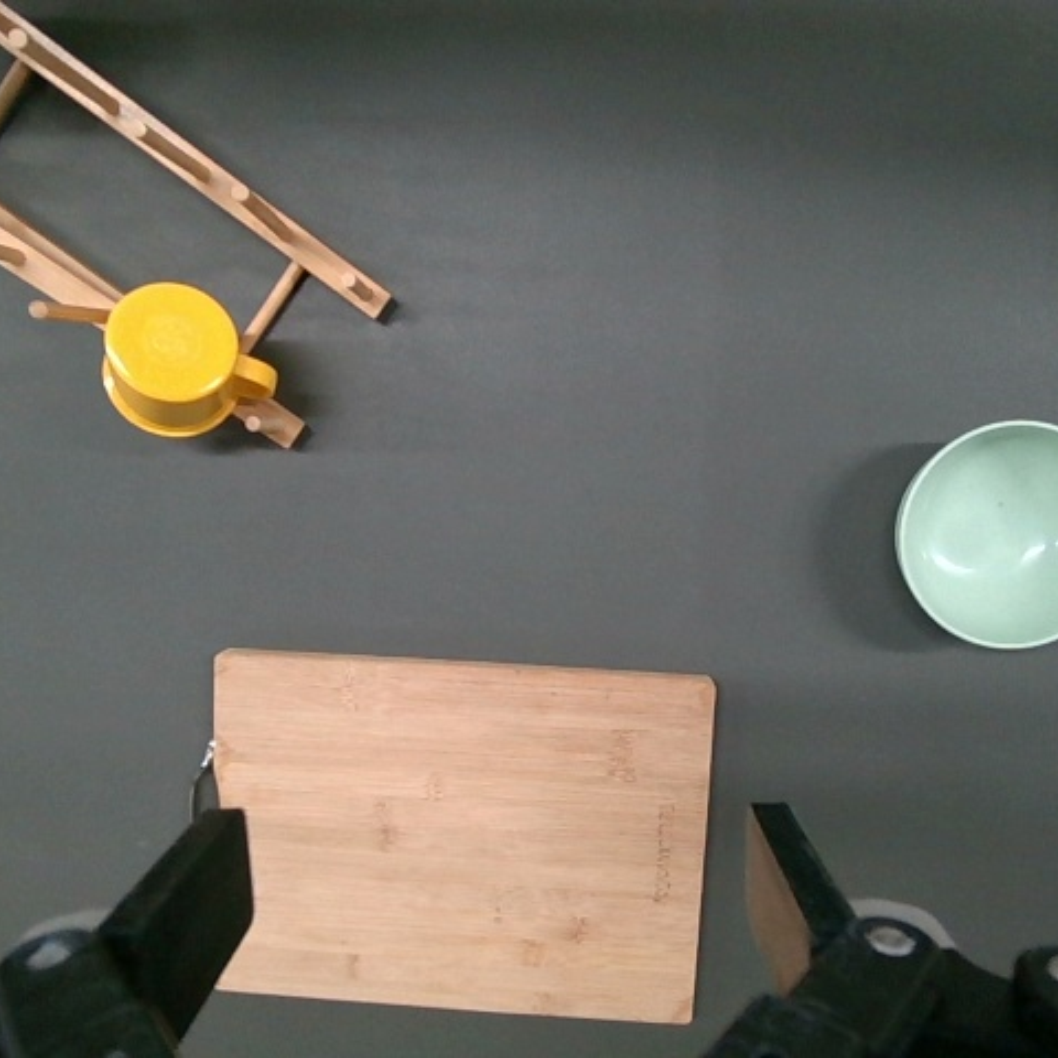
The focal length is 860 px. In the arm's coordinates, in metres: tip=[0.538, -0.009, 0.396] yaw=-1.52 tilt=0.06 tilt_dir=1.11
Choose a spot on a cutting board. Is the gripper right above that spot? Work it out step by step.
Cutting board: pixel (459, 825)
Where the gripper would land: (572, 596)
Gap right in the picture ≈ -0.078 m
Gap up in the picture ≈ -0.150 m
Picture right, in the arm's axes = (cos(yaw), sin(yaw)) = (cos(-1.52), sin(-1.52)) = (0.051, -0.999)
Picture up, in the arm's axes = (-sin(yaw), cos(yaw)) = (0.999, 0.051)
Move = gap right × picture right + gap up × picture up = -0.078 × (0.051, -0.999) + (-0.150) × (0.999, 0.051) = (-0.154, 0.070) m
Target = tip + move = (0.538, -0.009) + (-0.154, 0.070) = (0.384, 0.061) m
Length of the move = √((-0.154)² + 0.070²) = 0.169 m
Lined up (within 0.02 m)? 0.169 ≥ 0.02, so no
